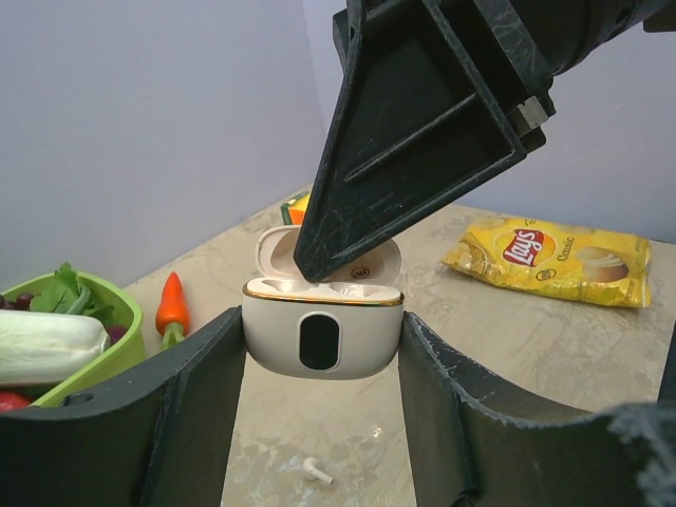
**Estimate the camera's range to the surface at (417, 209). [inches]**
5

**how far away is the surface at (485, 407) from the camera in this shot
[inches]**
3

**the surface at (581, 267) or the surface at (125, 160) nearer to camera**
surface at (581, 267)

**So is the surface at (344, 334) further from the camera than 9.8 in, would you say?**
No.

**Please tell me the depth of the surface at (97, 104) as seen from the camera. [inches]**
23

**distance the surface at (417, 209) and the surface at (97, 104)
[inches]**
25

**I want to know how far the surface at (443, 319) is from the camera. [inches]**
20

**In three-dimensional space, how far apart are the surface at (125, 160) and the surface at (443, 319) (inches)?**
21

